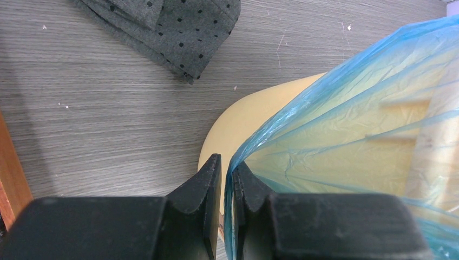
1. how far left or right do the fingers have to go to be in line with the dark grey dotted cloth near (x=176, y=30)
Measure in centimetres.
Best guess: 5.1 centimetres left.
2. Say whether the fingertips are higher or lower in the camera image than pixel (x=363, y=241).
In the camera image, the fingertips appear higher than pixel (x=363, y=241).
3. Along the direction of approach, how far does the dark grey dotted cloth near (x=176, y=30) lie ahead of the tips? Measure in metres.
The dark grey dotted cloth near (x=176, y=30): 0.145 metres.
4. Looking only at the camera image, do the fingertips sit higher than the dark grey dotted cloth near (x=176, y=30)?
No.
